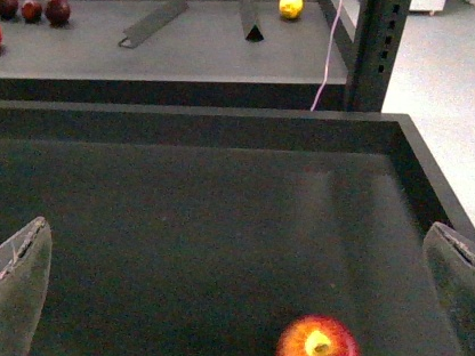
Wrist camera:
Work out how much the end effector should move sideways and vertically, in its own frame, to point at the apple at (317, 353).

Right by 0.101 m, then down by 0.317 m

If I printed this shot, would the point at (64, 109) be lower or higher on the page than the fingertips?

Higher

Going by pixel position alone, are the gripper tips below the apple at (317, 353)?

No

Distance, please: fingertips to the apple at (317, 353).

About 0.382 m

